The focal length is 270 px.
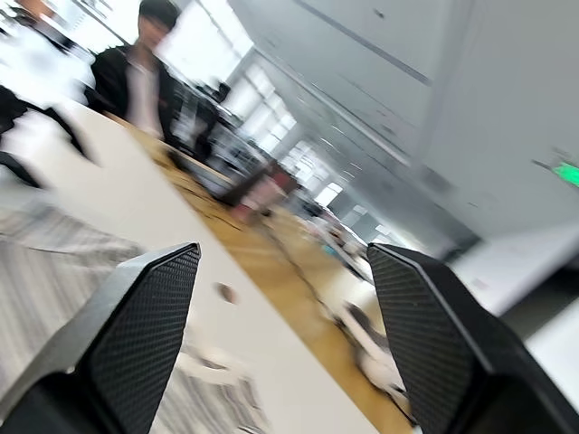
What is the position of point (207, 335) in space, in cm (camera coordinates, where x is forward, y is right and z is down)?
(36.7, -10.7, 13.6)

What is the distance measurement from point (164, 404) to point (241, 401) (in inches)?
3.77

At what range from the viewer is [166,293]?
0.262 feet

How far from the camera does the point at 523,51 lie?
152.9 cm

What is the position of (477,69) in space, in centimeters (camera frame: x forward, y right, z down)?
(184.3, 127.7, -111.2)

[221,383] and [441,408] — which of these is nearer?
[441,408]

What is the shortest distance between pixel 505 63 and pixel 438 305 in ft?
7.628

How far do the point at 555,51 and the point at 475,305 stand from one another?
2144 millimetres

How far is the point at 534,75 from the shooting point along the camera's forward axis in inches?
62.20

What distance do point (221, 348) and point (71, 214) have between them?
270 millimetres

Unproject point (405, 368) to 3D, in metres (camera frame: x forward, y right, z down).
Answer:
(0.078, 0.033, 0.038)

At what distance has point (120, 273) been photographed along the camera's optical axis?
0.070m

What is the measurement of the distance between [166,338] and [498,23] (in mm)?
2251

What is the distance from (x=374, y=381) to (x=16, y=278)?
0.647 metres

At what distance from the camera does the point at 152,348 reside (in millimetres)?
72

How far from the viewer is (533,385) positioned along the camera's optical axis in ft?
0.146

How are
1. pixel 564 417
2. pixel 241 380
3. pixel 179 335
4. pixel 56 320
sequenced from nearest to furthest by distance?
pixel 564 417 < pixel 179 335 < pixel 56 320 < pixel 241 380

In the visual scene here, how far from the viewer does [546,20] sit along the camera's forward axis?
4.327ft

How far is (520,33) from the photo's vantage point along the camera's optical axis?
147.1 centimetres

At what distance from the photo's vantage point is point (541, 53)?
4.796 feet

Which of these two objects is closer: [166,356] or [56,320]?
[166,356]

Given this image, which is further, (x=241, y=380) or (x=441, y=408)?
(x=241, y=380)

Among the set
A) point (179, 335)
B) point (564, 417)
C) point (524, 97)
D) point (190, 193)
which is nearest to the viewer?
point (564, 417)
